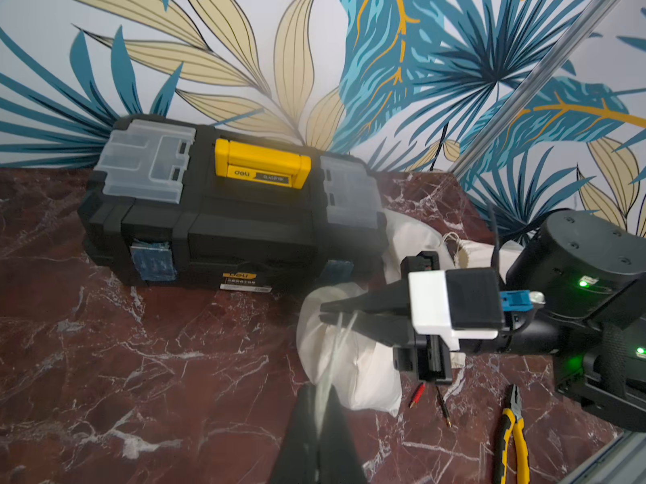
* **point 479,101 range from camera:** 0.742 m
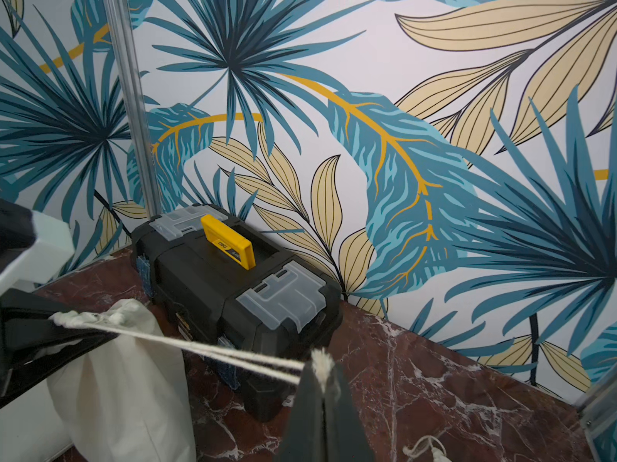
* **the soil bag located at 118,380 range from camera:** 0.253 m
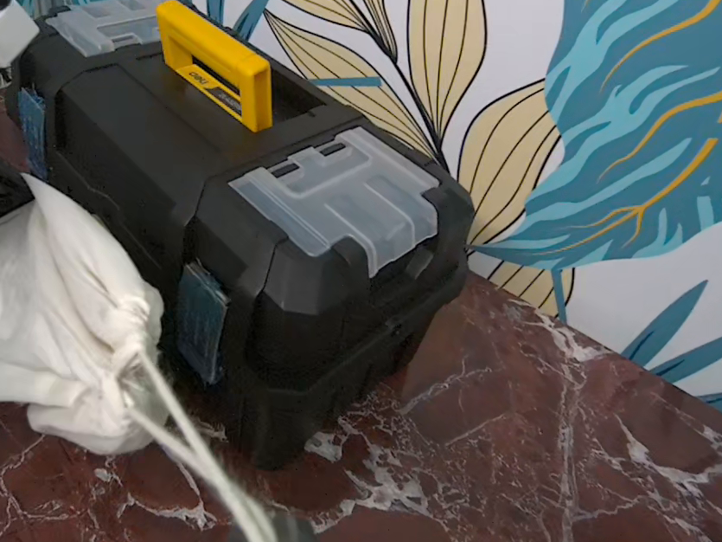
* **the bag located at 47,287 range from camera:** 0.313 m
